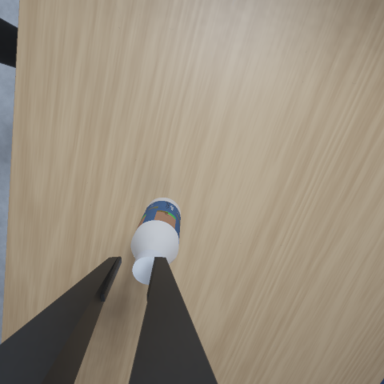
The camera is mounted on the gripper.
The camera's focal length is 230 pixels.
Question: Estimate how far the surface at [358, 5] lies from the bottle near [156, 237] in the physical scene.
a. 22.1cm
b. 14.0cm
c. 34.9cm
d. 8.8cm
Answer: c

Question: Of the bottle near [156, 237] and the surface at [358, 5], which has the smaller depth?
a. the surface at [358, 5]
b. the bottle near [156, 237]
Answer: b

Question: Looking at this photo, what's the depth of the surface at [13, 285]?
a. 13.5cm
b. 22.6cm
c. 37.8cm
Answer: c

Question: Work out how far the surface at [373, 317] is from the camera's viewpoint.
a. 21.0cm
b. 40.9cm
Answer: b

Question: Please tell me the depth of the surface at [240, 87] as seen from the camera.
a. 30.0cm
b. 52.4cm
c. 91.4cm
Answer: a

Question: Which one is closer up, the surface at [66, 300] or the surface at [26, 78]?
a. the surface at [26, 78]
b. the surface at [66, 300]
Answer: b

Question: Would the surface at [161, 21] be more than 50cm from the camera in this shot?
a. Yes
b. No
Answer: b

